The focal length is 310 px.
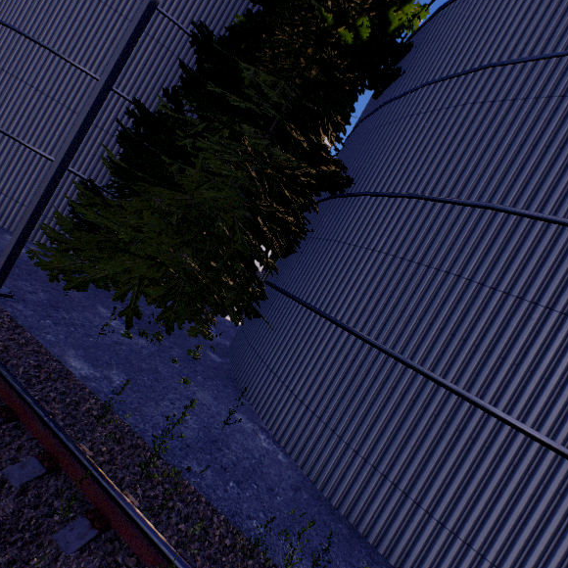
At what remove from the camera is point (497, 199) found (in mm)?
5631

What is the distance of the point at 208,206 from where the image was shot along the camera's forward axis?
314 inches

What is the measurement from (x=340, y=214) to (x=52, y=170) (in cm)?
639

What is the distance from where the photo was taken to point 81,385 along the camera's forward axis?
15.1 feet

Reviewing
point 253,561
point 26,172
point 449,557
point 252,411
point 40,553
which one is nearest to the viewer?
point 40,553

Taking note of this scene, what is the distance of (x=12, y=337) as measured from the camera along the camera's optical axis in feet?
15.4

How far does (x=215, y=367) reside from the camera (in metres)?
8.68

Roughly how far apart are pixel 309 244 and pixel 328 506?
6162mm

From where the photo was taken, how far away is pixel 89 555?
2.43m

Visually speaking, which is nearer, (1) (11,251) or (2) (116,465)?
(2) (116,465)

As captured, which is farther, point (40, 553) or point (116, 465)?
point (116, 465)

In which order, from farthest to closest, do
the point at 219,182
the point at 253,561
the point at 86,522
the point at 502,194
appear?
the point at 219,182
the point at 502,194
the point at 253,561
the point at 86,522

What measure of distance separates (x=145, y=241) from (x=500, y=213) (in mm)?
8307

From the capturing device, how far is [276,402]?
698 centimetres

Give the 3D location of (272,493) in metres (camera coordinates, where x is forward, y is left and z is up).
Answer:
(4.76, 0.18, -3.25)

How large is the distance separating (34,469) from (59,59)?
1288cm

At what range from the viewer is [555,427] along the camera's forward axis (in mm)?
4372

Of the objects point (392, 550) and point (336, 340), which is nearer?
point (392, 550)

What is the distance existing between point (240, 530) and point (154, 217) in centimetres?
664

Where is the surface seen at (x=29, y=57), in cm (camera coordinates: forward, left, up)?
(1029, 835, 742)

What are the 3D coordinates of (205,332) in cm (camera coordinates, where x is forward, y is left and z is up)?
(863, 221, -136)

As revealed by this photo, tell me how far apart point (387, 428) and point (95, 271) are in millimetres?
7549

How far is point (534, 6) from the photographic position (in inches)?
262
